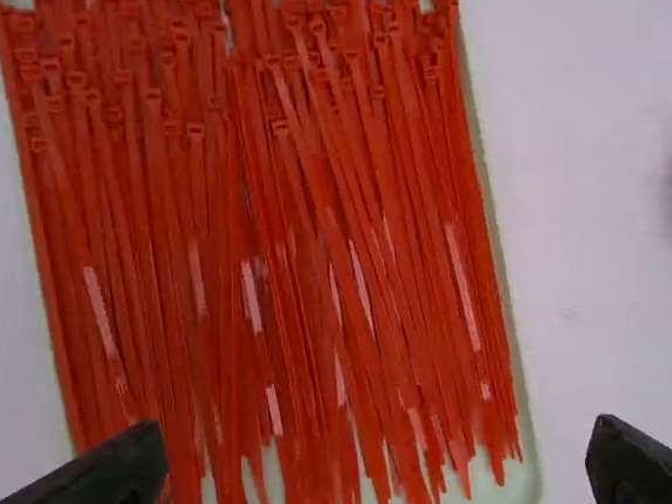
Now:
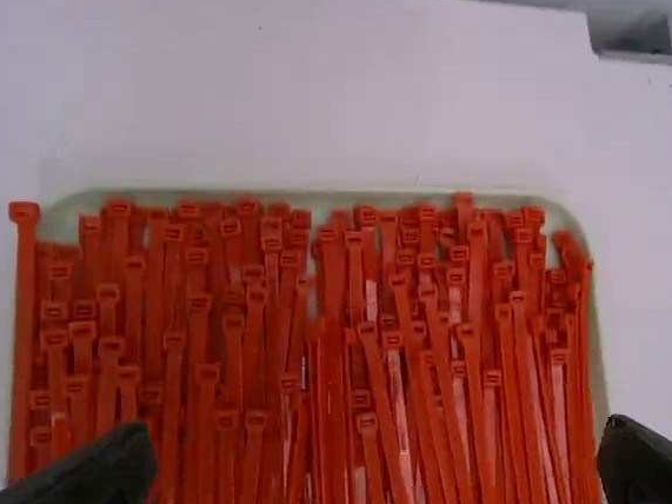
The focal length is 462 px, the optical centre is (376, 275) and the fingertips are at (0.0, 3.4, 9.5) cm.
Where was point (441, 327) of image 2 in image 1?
[331, 54]
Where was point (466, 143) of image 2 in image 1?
out of view
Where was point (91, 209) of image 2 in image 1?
out of view
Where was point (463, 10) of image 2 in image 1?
out of view
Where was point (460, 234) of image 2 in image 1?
out of view
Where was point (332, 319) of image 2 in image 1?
[244, 53]
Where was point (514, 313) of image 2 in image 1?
[392, 41]
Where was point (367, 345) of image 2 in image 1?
[274, 72]
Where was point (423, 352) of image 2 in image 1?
[318, 75]
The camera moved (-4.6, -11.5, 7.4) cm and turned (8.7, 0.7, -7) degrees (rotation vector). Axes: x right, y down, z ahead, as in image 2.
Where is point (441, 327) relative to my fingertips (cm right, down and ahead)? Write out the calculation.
In image 1: (331, 54)
Lens distortion: small
Without the rotation = (331, 54) rotated by (-8.7, -0.7, 7) degrees = (350, 131)
Disparity in y = 131 - 327 = -196 px
Pixels from centre = 131 - 275 = -144 px
Depth = (focal length * move down - pixels from centre * move ahead) / disparity = (462 * (-11.5) - (-144) * 7.4) / (-196) = (-5313 - (-1065.6)) / (-196) = -4247.4 / (-196) = 21.7 cm
Right of the camera = (x - centre x) * depth / focal length = (441 - 376) * 21.7 / 462 = 3.1 cm
Down from the camera = (y - centre y) * depth / focal length = (327 - 275) * 21.7 / 462 = 2.4 cm
From the fingertips = (right, down, depth) - fingertips = (3.1, 2.4, 21.7) - (0.0, 3.4, 9.5) = (3.1, -1.0, 12.2) cm
Between the fingers? no
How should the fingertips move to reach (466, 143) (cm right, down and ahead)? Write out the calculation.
In image 1: out of view, so can't triangulate
Estimated depth: about 24.9 cm
Right of the camera = (x - centre x) * depth / focal length = (466 - 376) * 24.9 / 462 = 4.9 cm
Down from the camera = (y - centre y) * depth / focal length = (143 - 275) * 24.9 / 462 = -7.1 cm
From the fingertips = (right, down, depth) - fingertips = (4.9, -7.1, 24.9) - (0.0, 3.4, 9.5) = (4.9, -10.5, 15.4) cm
Between the fingers? no
